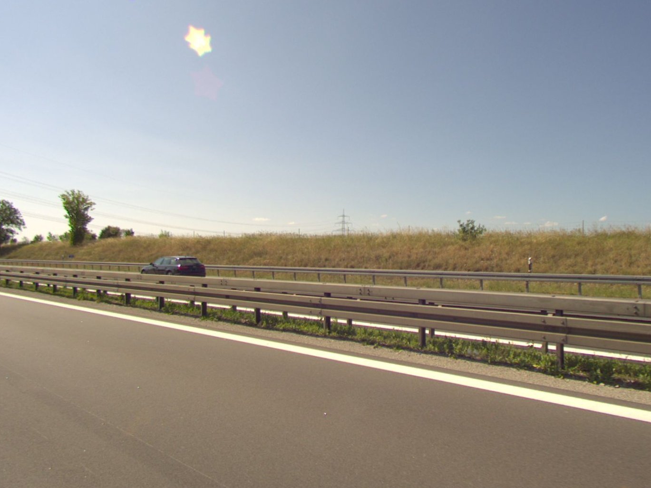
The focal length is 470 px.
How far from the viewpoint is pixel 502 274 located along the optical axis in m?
19.7

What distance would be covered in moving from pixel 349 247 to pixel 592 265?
15.6 m

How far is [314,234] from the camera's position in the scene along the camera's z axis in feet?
121

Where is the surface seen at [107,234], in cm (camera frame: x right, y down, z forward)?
(-2987, -133, 6655)

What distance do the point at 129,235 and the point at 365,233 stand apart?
4098 cm

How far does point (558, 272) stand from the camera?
69.0ft

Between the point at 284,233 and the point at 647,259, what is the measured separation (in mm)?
29514

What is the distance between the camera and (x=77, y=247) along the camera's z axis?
219ft

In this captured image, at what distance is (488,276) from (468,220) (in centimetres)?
884

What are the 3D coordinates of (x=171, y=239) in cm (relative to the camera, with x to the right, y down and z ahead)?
(-1657, -50, 5208)

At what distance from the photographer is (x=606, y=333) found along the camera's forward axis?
17.0 ft

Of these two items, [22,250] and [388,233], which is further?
[22,250]

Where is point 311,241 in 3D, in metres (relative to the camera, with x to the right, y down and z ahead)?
(-1.13, -0.23, 38.65)

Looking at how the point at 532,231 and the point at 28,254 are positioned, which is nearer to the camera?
the point at 532,231

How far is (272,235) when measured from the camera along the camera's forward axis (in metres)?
43.5

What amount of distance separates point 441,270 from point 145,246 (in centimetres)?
3770

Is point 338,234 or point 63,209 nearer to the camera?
point 338,234

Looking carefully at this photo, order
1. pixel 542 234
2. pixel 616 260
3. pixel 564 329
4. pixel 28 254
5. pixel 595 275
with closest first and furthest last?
pixel 564 329 → pixel 595 275 → pixel 616 260 → pixel 542 234 → pixel 28 254

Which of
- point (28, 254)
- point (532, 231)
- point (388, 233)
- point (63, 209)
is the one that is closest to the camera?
point (532, 231)

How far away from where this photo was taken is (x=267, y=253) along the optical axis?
36608mm

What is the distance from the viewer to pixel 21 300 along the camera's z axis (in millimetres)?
16208

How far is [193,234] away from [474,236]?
35.3 meters

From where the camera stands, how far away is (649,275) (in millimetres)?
16024
